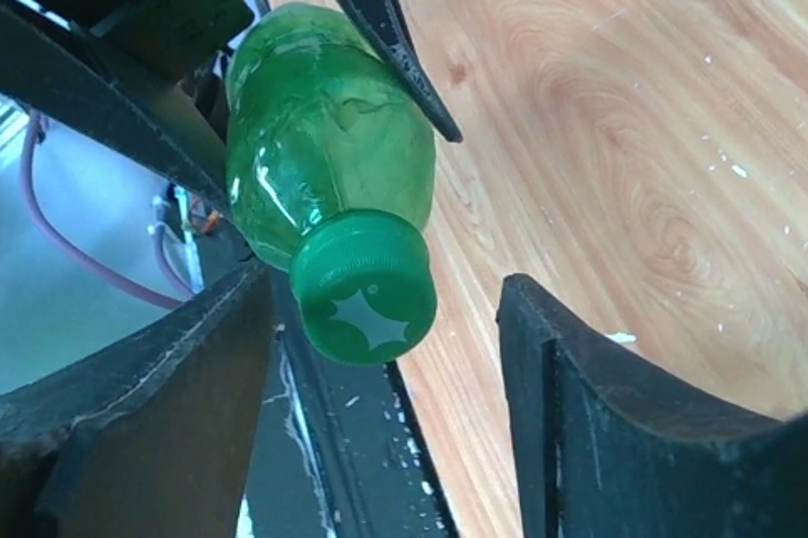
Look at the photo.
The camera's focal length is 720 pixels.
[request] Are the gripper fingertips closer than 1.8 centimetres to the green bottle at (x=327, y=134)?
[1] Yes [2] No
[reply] 2
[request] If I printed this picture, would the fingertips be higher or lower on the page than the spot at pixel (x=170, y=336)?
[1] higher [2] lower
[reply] 1
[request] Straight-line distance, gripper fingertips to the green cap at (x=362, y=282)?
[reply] 0.5 centimetres
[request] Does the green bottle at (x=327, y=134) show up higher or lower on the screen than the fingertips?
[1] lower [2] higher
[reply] 2
